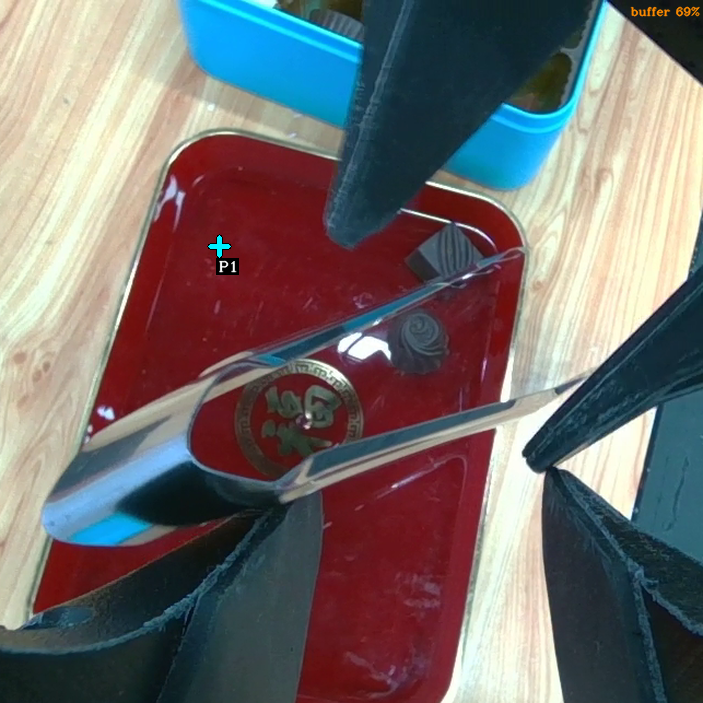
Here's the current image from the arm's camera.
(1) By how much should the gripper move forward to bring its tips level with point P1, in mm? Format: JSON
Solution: {"value_mm": 178}
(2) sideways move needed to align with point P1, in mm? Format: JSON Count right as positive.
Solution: {"right_mm": -99}
